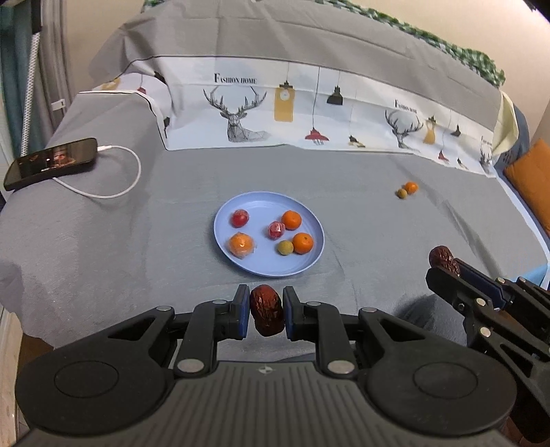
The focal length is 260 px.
Which is the more faraway one, the grey-covered bed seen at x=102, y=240 or the deer-print cloth?
Answer: deer-print cloth
Find the true width of the blue plate. (in centimeters) No need to be exact. Number only.
Answer: 20
Not the pixel distance, the real one: how far is the blue plate seen at x=240, y=264 from the grey-covered bed, in centimeters? No need to be exact. Number only.
Answer: 21
From where this photo was taken, how far away is the blue plate, in centimeters? No need to be exact. Number only.
Answer: 40
